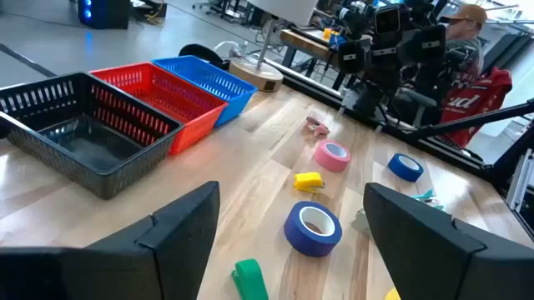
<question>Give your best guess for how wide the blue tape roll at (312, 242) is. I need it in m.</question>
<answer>Approximately 0.059 m.</answer>
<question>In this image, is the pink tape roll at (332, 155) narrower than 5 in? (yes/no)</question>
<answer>Yes.</answer>
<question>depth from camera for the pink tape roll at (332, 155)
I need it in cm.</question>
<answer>Approximately 45.7 cm.</answer>
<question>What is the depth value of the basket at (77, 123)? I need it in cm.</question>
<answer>Approximately 33.9 cm.</answer>
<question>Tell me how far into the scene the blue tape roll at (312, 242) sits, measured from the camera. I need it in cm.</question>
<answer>Approximately 28.5 cm.</answer>
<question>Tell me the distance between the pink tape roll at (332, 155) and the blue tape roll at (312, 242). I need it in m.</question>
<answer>Approximately 0.203 m.</answer>
